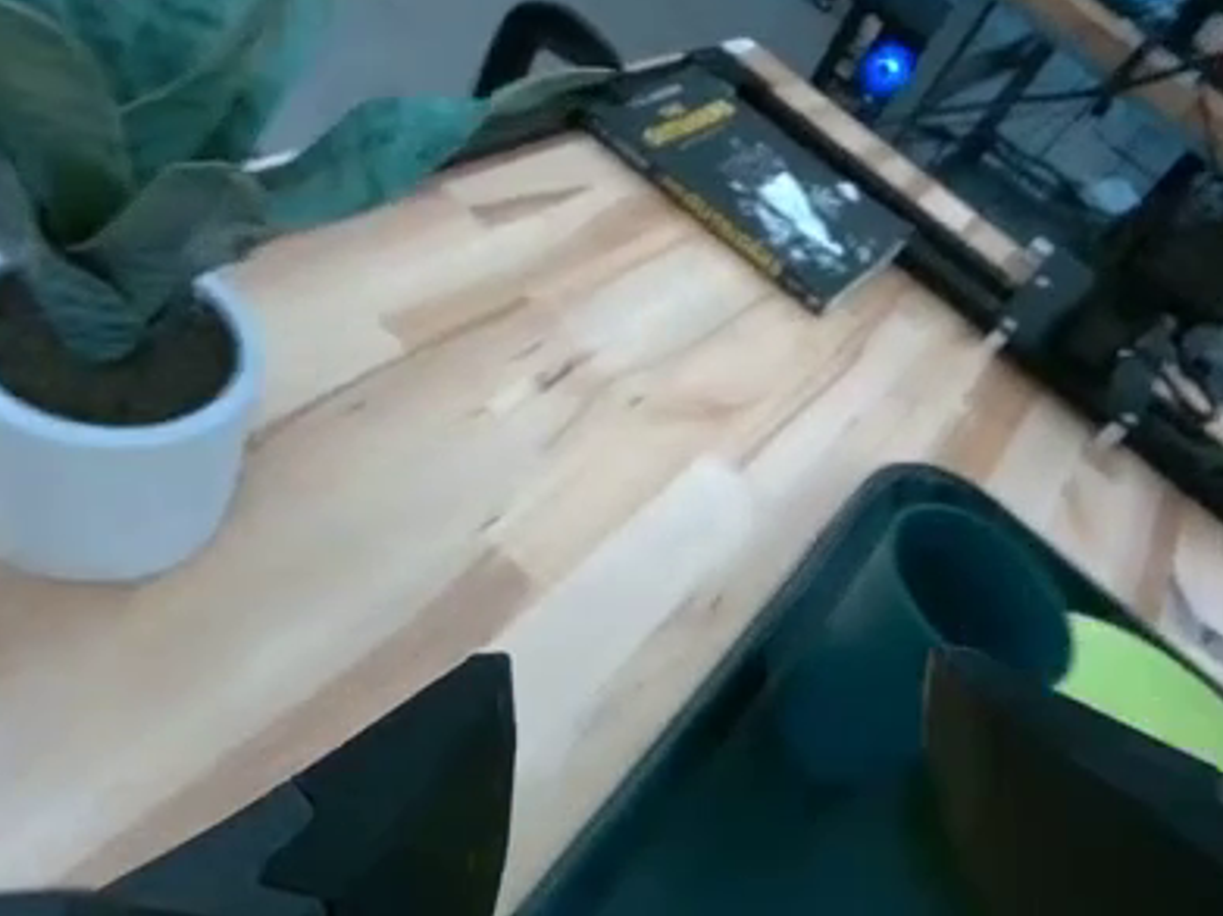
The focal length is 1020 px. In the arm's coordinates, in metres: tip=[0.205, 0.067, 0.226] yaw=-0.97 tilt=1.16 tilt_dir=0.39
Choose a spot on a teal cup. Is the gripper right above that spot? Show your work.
Teal cup: pixel (952, 589)
Spot straight below the gripper: below the image
Gap right in the image ~ 0.206 m
Gap up in the image ~ 0.200 m
Image right, in the arm's axes = (cos(yaw), sin(yaw)) = (cos(-0.97), sin(-0.97)) = (0.565, -0.825)
Image up, in the arm's axes = (-sin(yaw), cos(yaw)) = (0.825, 0.565)
Move = gap right * image right + gap up * image up = 0.206 * (0.565, -0.825) + 0.200 * (0.825, 0.565) = (0.281, -0.057) m
New position = tip + move = (0.205, 0.067) + (0.281, -0.057) = (0.486, 0.010) m
Distance to move = sqrt(0.281**2 + (-0.057)**2) = 0.287 m
Lined up (within 0.02 m)? 0.287 >= 0.02, so no
